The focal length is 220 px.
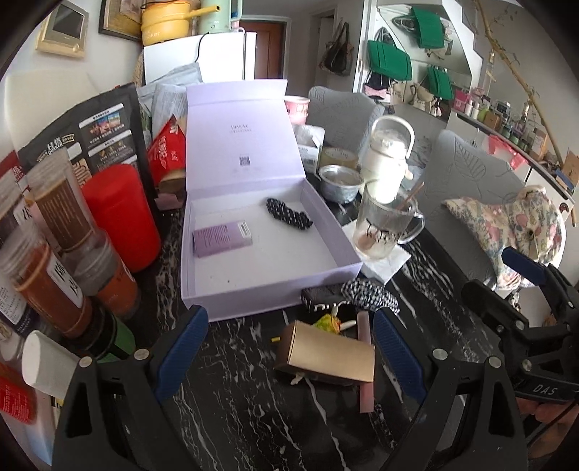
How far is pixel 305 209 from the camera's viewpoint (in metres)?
0.425

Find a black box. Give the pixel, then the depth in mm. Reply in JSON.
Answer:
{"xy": [322, 299], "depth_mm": 253}

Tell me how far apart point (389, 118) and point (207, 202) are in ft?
1.283

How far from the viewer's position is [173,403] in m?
0.177

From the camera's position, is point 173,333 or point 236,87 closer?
point 173,333

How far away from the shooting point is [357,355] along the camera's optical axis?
19.8 cm

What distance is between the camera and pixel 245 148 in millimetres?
393

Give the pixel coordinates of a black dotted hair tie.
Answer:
(290, 214)

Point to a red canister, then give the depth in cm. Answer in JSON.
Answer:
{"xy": [119, 214], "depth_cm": 22.4}

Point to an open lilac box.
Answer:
[203,290]

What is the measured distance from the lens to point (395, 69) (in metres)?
1.250

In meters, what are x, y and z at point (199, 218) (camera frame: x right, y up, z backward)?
(-0.163, 0.049, -0.386)

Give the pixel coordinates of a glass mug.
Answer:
(384, 225)

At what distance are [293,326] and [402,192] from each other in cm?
26.8

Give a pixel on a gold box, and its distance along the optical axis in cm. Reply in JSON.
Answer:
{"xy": [331, 353], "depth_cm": 18.9}

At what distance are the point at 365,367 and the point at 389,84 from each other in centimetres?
215.0

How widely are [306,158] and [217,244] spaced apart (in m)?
0.329

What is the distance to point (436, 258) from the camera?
0.363 m

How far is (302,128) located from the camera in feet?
1.645

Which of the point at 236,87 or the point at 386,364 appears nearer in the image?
the point at 386,364

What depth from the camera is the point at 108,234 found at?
0.221 m

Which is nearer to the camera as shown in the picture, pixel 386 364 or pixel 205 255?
pixel 386 364

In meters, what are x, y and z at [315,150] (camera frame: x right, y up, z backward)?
(0.066, 0.230, -0.503)
